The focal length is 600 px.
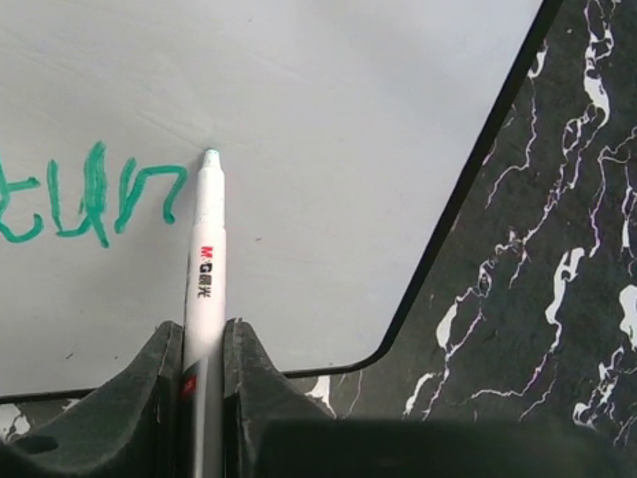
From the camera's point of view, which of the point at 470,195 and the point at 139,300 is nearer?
the point at 139,300

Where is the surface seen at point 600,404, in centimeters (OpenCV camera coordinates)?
(16.5, 9.8, 37.1)

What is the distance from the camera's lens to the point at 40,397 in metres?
0.246

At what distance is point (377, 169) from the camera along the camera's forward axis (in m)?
0.201

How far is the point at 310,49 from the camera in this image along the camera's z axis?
0.164 metres

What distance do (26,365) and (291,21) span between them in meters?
0.171

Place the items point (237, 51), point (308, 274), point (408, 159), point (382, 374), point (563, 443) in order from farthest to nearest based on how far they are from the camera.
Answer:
1. point (382, 374)
2. point (308, 274)
3. point (408, 159)
4. point (237, 51)
5. point (563, 443)

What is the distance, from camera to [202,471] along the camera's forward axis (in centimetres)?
10.7

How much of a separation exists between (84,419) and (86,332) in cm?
15.5

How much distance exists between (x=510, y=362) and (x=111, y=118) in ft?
0.905

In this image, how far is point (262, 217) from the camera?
0.669 feet

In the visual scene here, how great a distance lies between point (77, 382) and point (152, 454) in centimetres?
17.9

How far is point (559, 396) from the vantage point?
14.27 inches

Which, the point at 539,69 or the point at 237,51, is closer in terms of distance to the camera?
the point at 237,51

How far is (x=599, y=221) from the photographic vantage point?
15.49 inches

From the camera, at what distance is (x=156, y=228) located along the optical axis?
19.5 centimetres

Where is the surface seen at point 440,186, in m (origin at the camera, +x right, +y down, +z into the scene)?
(0.041, -0.018, 0.215)

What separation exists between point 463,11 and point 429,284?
19.9 centimetres

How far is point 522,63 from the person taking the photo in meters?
0.186

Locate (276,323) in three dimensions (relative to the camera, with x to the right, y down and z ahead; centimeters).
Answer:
(-1.8, 3.6, 24.9)

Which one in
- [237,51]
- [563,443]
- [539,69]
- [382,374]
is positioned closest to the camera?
[563,443]

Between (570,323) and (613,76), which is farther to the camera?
(613,76)

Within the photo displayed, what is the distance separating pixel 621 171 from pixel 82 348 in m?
0.346
